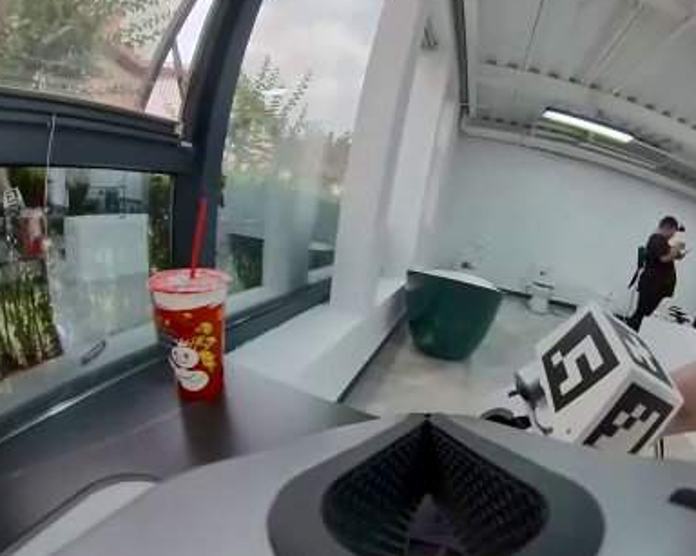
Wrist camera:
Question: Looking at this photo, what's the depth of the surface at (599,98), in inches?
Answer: 75.0 inches

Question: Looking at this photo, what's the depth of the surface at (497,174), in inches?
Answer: 142.3 inches

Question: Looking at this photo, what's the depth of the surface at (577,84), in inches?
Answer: 77.7 inches

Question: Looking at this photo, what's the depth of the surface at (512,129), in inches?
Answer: 133.7 inches

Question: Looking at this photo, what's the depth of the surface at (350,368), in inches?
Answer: 55.2 inches

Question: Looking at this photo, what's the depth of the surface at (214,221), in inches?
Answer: 30.2 inches

